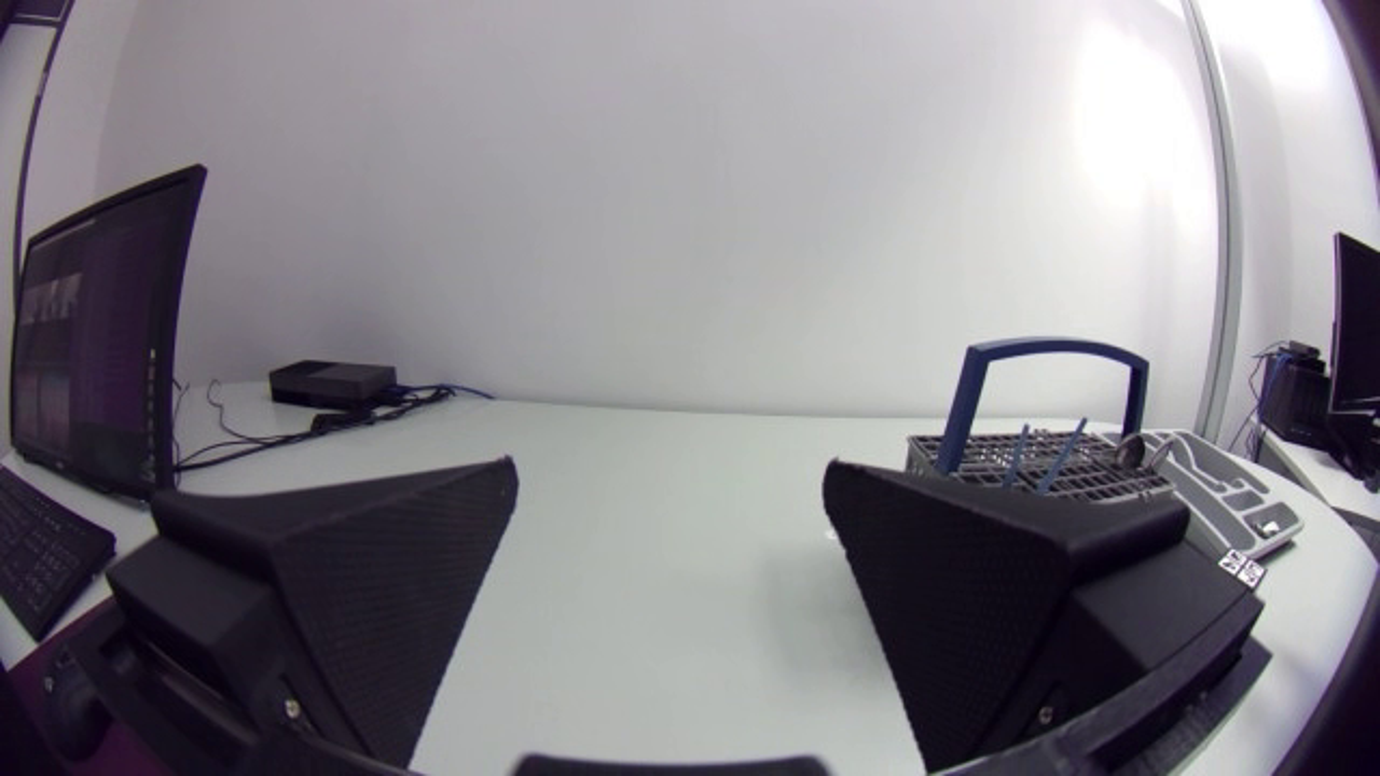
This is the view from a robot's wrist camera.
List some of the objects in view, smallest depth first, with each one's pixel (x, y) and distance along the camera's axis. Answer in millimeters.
1. black electronic box: [305, 382]; 672 mm
2. black cable: [412, 399]; 747 mm

